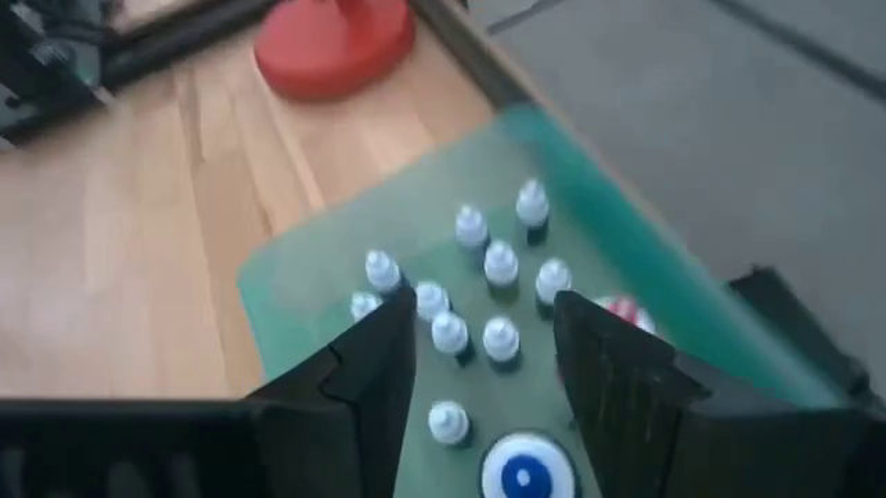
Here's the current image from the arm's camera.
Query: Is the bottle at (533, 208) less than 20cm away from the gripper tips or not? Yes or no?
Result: yes
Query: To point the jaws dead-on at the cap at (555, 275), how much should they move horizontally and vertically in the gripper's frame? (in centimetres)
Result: right 4.5cm, then down 3.4cm
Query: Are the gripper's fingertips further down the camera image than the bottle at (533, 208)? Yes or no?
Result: yes
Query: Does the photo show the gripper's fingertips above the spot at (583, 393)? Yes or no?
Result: yes
